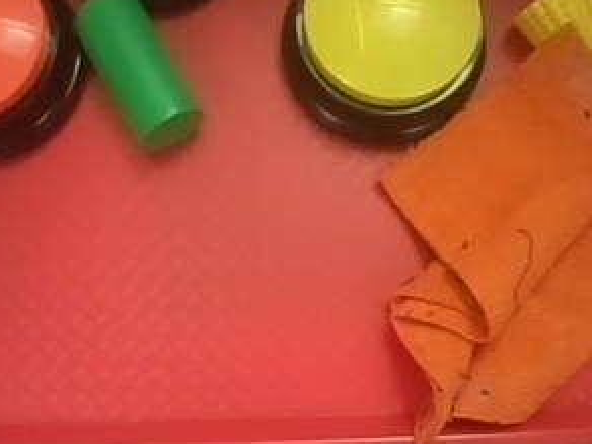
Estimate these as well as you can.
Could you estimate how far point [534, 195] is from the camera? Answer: 27.1cm
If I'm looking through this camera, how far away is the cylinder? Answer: 27.3cm
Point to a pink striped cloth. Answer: I don't see any pink striped cloth in this image.
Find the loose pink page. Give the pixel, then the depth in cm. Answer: I'd need a view that shows the loose pink page, and this one doesn't.
